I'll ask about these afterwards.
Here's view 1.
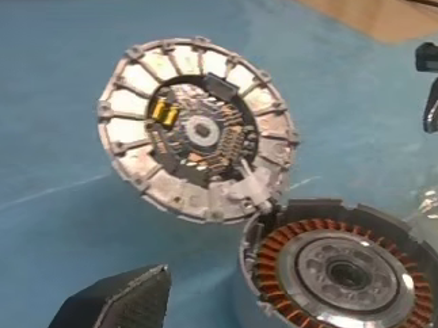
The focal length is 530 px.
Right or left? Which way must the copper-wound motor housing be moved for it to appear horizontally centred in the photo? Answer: Left
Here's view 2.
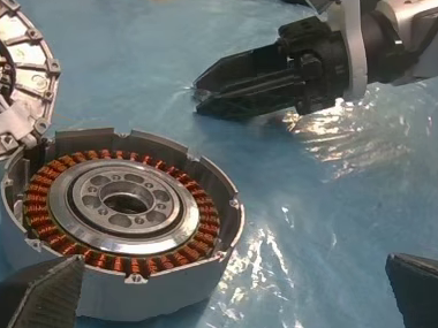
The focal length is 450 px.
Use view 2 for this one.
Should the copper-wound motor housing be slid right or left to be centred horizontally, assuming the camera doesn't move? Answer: Right
